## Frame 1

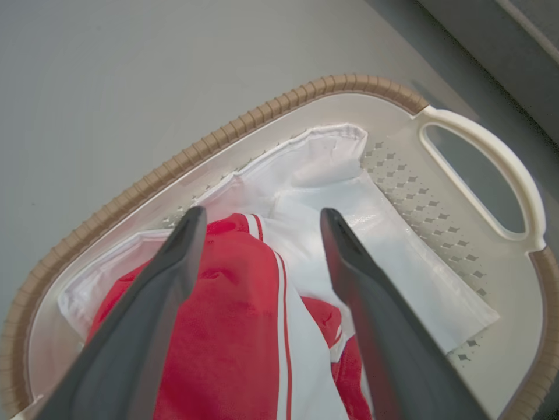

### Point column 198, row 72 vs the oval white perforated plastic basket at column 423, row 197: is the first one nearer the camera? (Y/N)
N

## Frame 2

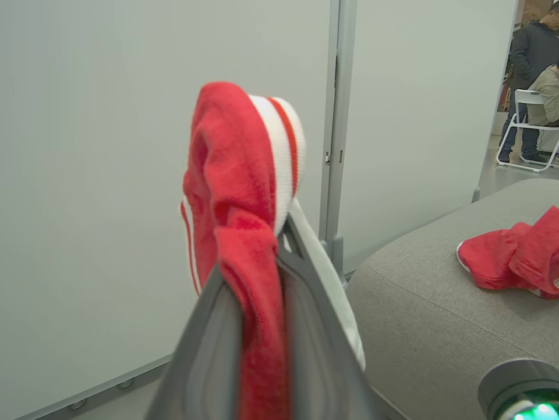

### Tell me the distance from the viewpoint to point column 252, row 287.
about 69mm

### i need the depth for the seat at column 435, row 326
about 448mm

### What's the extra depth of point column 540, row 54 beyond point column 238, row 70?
about 1789mm

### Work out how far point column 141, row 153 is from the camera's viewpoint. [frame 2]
about 472mm

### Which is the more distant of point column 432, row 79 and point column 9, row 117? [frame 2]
point column 432, row 79

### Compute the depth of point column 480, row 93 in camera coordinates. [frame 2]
about 1123mm

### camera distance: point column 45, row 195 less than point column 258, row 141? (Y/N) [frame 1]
N

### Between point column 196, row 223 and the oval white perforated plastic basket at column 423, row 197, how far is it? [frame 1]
about 207mm

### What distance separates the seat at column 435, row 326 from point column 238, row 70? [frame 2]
about 550mm

